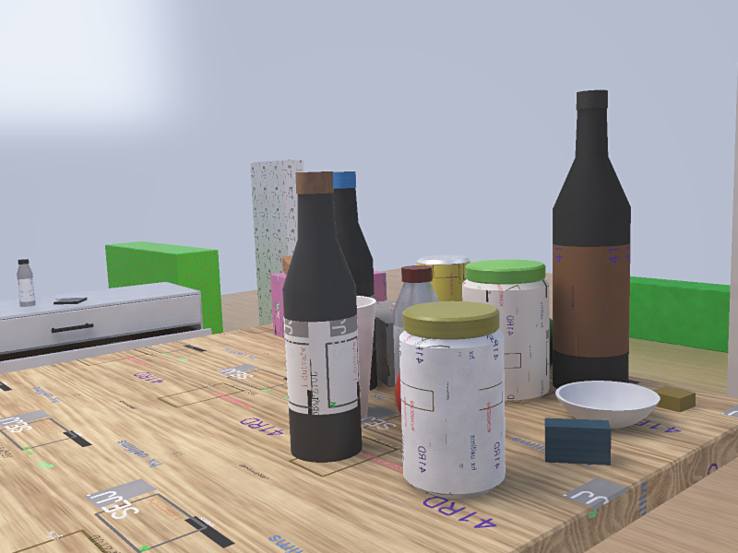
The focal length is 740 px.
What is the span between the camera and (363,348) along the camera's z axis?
680mm

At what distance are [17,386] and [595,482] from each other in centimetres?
64.7

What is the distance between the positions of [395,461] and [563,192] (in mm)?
327

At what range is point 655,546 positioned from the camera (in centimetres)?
169.7

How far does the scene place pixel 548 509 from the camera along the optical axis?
498 millimetres

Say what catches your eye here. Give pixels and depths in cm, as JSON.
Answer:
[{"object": "block", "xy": [577, 441], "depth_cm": 57.0}, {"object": "bottle", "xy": [590, 258], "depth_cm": 72.0}, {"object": "jar", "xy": [517, 321], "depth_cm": 70.4}]

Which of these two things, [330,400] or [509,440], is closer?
[330,400]

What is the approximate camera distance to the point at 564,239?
2.409 ft

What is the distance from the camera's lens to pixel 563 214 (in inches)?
28.81

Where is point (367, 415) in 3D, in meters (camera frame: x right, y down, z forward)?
(-0.001, 0.132, 0.705)

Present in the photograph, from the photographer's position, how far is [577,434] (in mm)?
569

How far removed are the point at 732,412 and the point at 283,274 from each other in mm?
608

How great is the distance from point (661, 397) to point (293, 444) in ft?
1.15

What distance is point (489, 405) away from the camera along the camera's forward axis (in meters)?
0.51

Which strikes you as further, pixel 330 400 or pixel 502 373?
pixel 330 400

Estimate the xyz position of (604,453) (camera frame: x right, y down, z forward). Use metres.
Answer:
(0.181, 0.136, 0.566)

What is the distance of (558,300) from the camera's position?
0.75 meters

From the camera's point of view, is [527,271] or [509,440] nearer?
[509,440]
